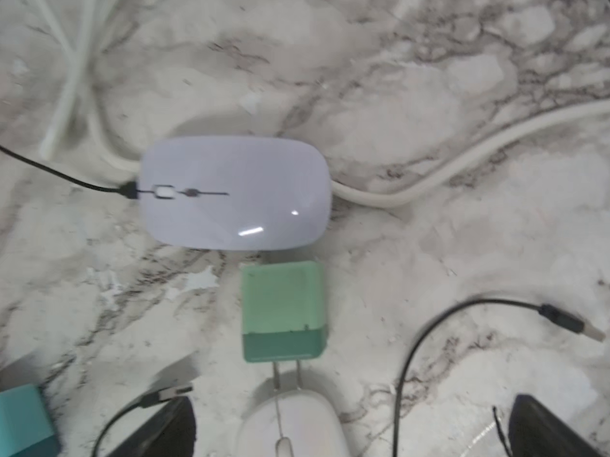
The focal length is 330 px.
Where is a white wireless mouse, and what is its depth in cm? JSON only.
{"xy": [232, 192], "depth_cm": 17.0}
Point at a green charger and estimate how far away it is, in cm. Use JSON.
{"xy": [283, 289], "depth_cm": 16.5}
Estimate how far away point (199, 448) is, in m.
0.18
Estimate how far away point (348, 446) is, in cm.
17.8
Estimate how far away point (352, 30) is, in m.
0.20
